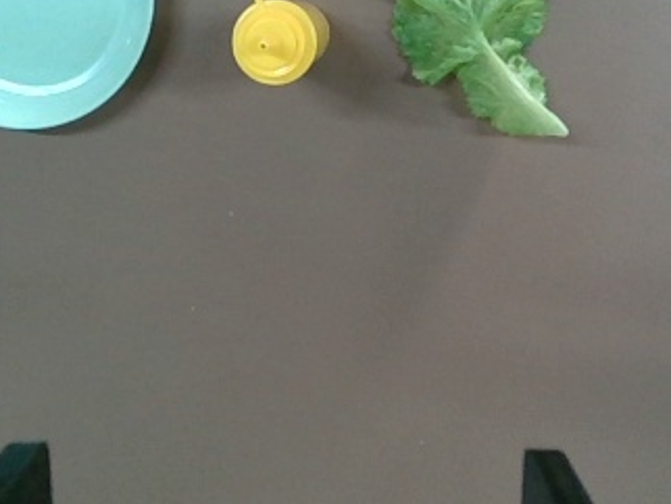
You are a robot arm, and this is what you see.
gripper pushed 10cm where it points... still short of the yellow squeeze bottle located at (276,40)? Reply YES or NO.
YES
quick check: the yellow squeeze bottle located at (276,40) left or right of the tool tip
left
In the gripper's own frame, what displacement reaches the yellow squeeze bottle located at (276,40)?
left: 2.5cm, then up: 10.0cm, then forward: 28.8cm
